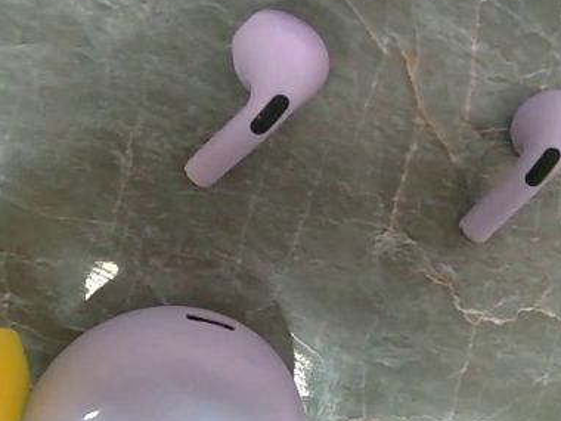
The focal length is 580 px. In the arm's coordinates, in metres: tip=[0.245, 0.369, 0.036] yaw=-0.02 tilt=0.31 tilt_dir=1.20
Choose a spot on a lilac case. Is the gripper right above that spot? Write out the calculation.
Lilac case: pixel (166, 409)
Going straight down, the gripper lands at: (302, 304)
Offset right in the image ≈ -0.024 m
Offset up in the image ≈ -0.009 m
Image right, in the arm's axes = (cos(yaw), sin(yaw)) = (cos(-0.02), sin(-0.02)) = (1.000, -0.020)
Image up, in the arm's axes = (-sin(yaw), cos(yaw)) = (0.020, 1.000)
Move = offset right * image right + offset up * image up = -0.024 * (1.000, -0.020) + (-0.009) * (0.020, 1.000) = (-0.024, -0.009) m
Target = tip + move = (0.245, 0.369) + (-0.024, -0.009) = (0.221, 0.360) m
Length of the move = sqrt((-0.024)^2 + (-0.009)^2) = 0.026 m
Lined up (within 0.02 m)? 0.026 >= 0.02, so no
